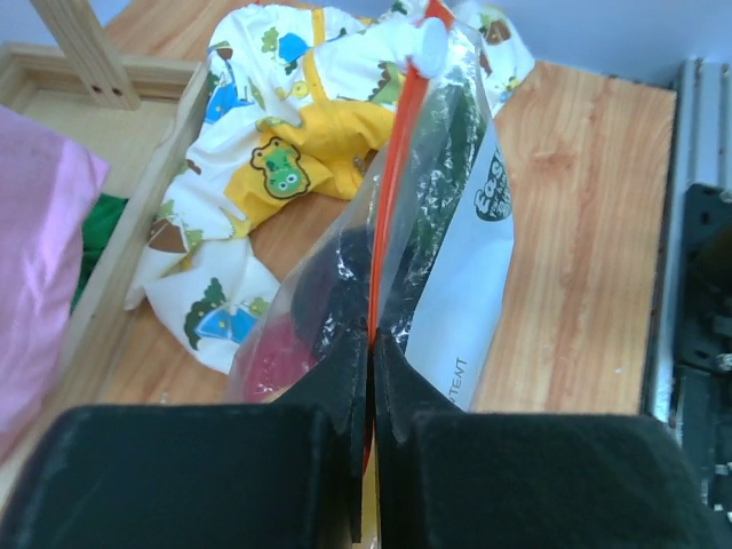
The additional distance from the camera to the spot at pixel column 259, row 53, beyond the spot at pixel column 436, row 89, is 33.3 cm.
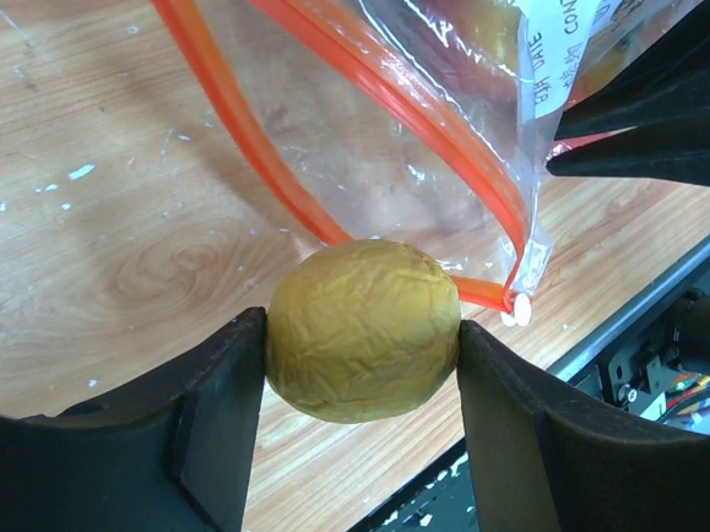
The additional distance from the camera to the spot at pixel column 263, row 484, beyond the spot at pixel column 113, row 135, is 4.9 cm.
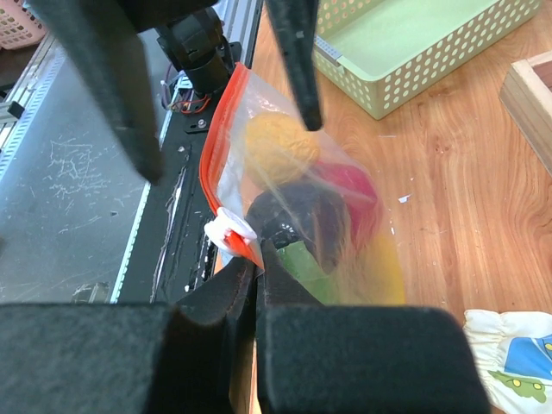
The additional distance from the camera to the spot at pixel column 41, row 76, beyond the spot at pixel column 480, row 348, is 49.3 cm.
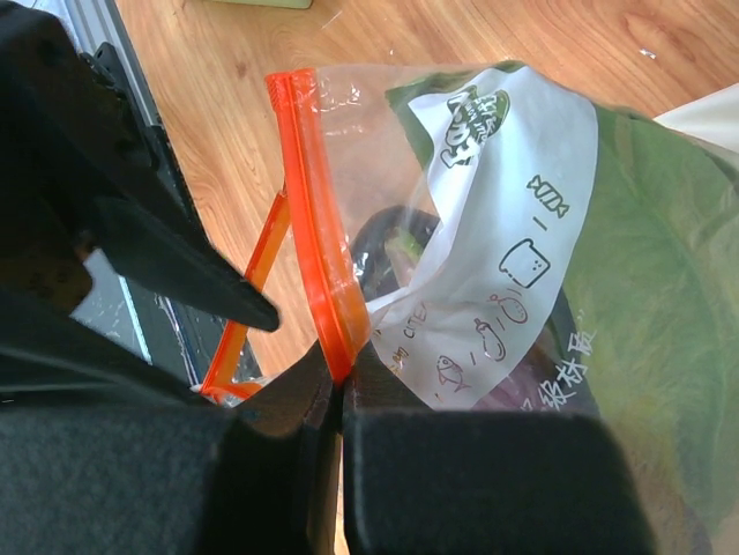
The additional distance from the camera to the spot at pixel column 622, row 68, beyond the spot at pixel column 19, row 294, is 13.9 cm.
